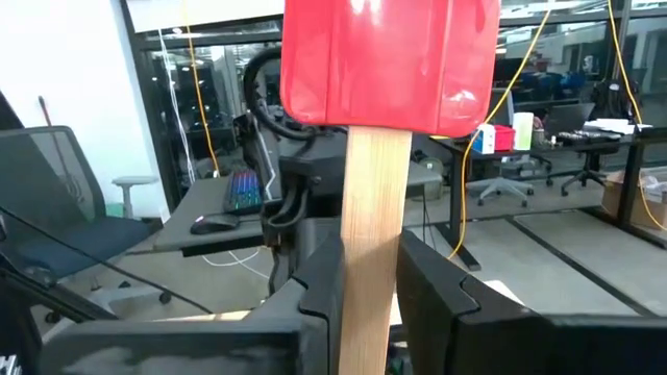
Give me the depth of the spot at (x=65, y=64). In meters, please. A rough figure will do.
Answer: Approximately 2.8 m.
Is the spot at (x=324, y=116) more than 0.2 m from where the picture was taken?
Answer: No.
Quick check: how far is the spot at (x=522, y=169) from the spot at (x=440, y=19) (meters)? A rough figure will do.
Answer: Just about 4.0 m.
camera to the spot at (x=613, y=193) distance pls
In meters, please. A rough figure will do.
Answer: Close to 2.8 m.
